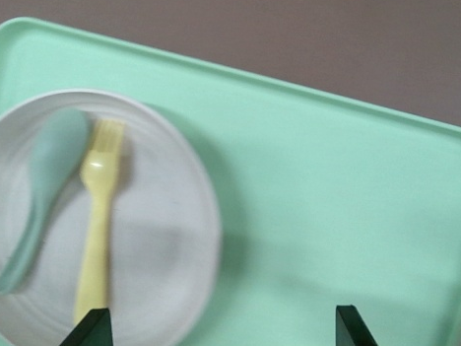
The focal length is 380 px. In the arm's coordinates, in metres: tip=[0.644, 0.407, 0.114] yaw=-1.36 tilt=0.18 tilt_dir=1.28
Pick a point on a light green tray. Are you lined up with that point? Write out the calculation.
Light green tray: pixel (366, 206)
Going straight down, the gripper lands at: (256, 257)
Gap right in the image ≈ 0.075 m
Gap up in the image ≈ 0.036 m
Image right, in the arm's axes = (cos(yaw), sin(yaw)) = (cos(-1.36), sin(-1.36)) = (0.209, -0.978)
Image up, in the arm's axes = (-sin(yaw), cos(yaw)) = (0.978, 0.209)
Move = gap right × image right + gap up × image up = 0.075 × (0.209, -0.978) + 0.036 × (0.978, 0.209) = (0.051, -0.066) m
Goal = tip + move = (0.644, 0.407) + (0.051, -0.066) = (0.695, 0.341) m
Distance to move = √(0.051² + (-0.066)²) = 0.083 m
Lined up (within 0.02 m)? 0.083 ≥ 0.02, so no
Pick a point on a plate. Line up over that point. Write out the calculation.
Plate: pixel (164, 214)
Going straight down, the gripper lands at: (256, 257)
Gap right in the image ≈ -0.064 m
Gap up in the image ≈ 0.030 m
Image right, in the arm's axes = (cos(yaw), sin(yaw)) = (cos(-1.36), sin(-1.36)) = (0.209, -0.978)
Image up, in the arm's axes = (-sin(yaw), cos(yaw)) = (0.978, 0.209)
Move = gap right × image right + gap up × image up = -0.064 × (0.209, -0.978) + 0.030 × (0.978, 0.209) = (0.016, 0.069) m
Goal = tip + move = (0.644, 0.407) + (0.016, 0.069) = (0.660, 0.476) m
Distance to move = √(0.016² + 0.069²) = 0.071 m
Lined up before the move (within 0.02 m)? 0.071 ≥ 0.02, so no
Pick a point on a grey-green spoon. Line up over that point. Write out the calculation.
Grey-green spoon: pixel (57, 152)
Going straight down, the gripper lands at: (256, 257)
Gap right in the image ≈ -0.129 m
Gap up in the image ≈ 0.075 m
Image right, in the arm's axes = (cos(yaw), sin(yaw)) = (cos(-1.36), sin(-1.36)) = (0.209, -0.978)
Image up, in the arm's axes = (-sin(yaw), cos(yaw)) = (0.978, 0.209)
Move = gap right × image right + gap up × image up = -0.129 × (0.209, -0.978) + 0.075 × (0.978, 0.209) = (0.046, 0.142) m
Goal = tip + move = (0.644, 0.407) + (0.046, 0.142) = (0.690, 0.549) m
Distance to move = √(0.046² + 0.142²) = 0.149 m
Lined up before the move (within 0.02 m)? 0.149 ≥ 0.02, so no
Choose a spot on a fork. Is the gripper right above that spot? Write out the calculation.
Fork: pixel (101, 162)
Going straight down, the gripper lands at: (256, 257)
Gap right in the image ≈ -0.104 m
Gap up in the image ≈ 0.067 m
Image right, in the arm's axes = (cos(yaw), sin(yaw)) = (cos(-1.36), sin(-1.36)) = (0.209, -0.978)
Image up, in the arm's axes = (-sin(yaw), cos(yaw)) = (0.978, 0.209)
Move = gap right × image right + gap up × image up = -0.104 × (0.209, -0.978) + 0.067 × (0.978, 0.209) = (0.044, 0.116) m
Goal = tip + move = (0.644, 0.407) + (0.044, 0.116) = (0.688, 0.523) m
Distance to move = √(0.044² + 0.116²) = 0.124 m
Lined up (within 0.02 m)? 0.124 ≥ 0.02, so no
